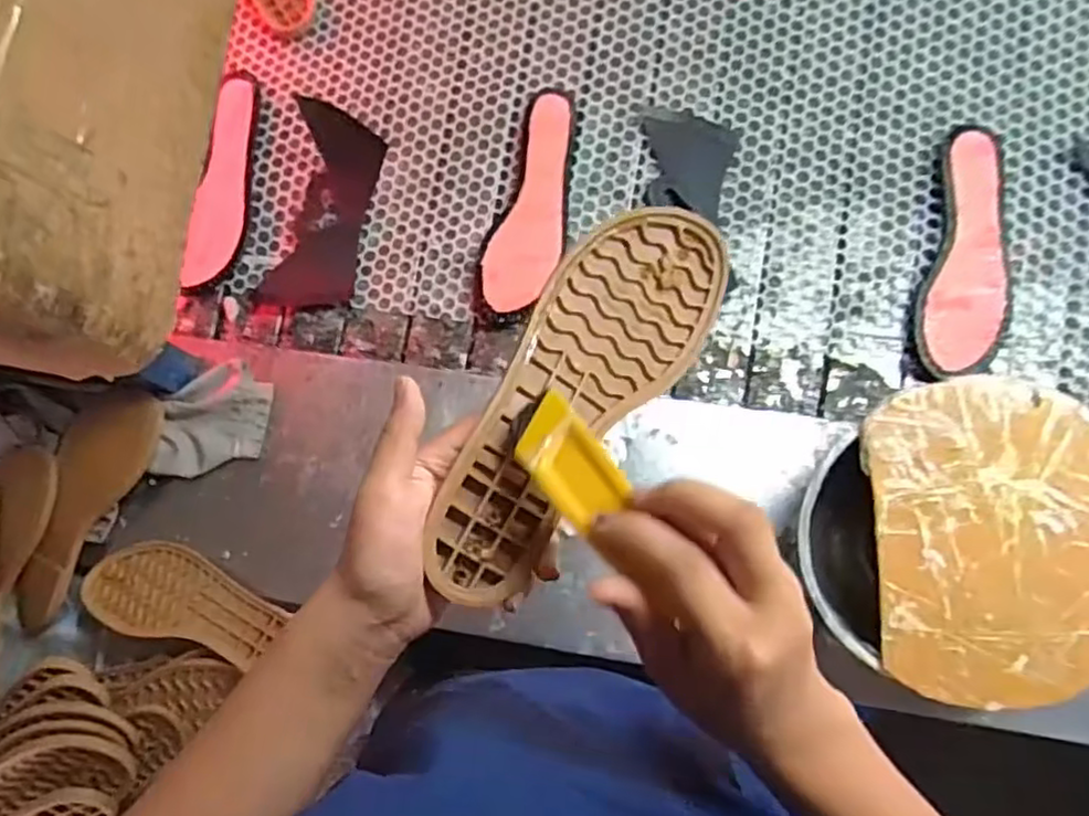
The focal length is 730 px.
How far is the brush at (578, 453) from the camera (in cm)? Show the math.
Opposite edges: (537, 403), (621, 510)
Real size across the view ~ 6.2 cm
Size in the image = sqrt((621 - 537)**2 + (510 - 403)**2) = 136 px
Distance = focal length * real size / size in the image = 730 * 6.2 / 136 = 33.3 cm
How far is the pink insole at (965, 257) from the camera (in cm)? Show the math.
Opposite edges: (988, 131), (941, 377)
Real size across the view ~ 22.9 cm
Size in the image = sqrt((988 - 941)**2 + (377 - 131)**2) = 250 px
Distance = focal length * real size / size in the image = 730 * 22.9 / 250 = 66.9 cm
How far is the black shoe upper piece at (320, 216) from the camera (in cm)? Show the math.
Opposite edges: (343, 110), (299, 309)
Real size across the view ~ 21.0 cm
Size in the image = sqrt((343 - 299)**2 + (309 - 110)**2) = 204 px
Distance = focal length * real size / size in the image = 730 * 21.0 / 204 = 75.1 cm
